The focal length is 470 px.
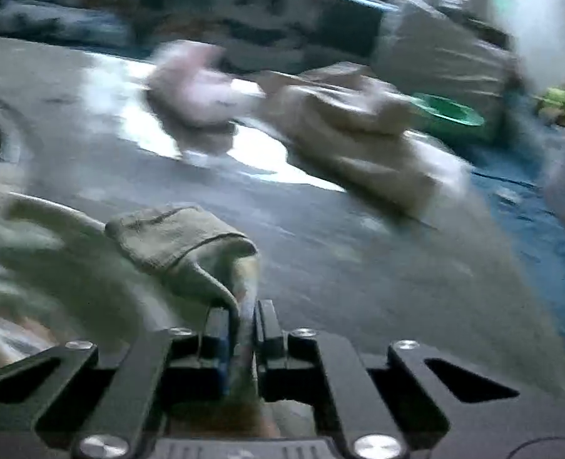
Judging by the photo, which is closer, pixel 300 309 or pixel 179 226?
pixel 179 226

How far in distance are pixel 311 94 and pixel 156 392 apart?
1.544ft

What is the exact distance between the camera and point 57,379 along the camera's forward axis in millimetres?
71

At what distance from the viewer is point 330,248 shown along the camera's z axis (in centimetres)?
36.5

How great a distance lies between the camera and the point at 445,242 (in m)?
0.422

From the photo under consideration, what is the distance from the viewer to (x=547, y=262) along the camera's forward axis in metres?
1.090

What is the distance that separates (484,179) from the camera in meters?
1.416

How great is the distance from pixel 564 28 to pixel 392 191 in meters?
1.982

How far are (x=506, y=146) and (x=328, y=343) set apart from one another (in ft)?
6.432

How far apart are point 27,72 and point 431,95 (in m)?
1.562

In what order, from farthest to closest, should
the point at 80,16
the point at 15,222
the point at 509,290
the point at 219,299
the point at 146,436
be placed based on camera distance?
the point at 80,16 > the point at 509,290 > the point at 15,222 > the point at 219,299 > the point at 146,436

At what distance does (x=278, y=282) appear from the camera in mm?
314

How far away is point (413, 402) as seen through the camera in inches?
2.98

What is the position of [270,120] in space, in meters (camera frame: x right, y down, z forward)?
(-0.013, -0.125, 0.524)

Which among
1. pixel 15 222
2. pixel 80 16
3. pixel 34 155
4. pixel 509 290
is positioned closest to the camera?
pixel 15 222

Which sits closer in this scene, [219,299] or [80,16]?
[219,299]

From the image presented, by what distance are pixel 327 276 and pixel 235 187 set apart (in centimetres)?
11.8

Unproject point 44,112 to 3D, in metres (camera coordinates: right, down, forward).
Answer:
(-0.237, -0.115, 0.410)

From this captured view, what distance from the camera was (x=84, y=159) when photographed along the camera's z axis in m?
0.367

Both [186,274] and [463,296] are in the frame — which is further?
[463,296]

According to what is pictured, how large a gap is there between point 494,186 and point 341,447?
4.940 ft

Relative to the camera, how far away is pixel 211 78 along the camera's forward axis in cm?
44.6

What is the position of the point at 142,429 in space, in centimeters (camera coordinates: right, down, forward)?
(-2.0, 2.9, 6.1)
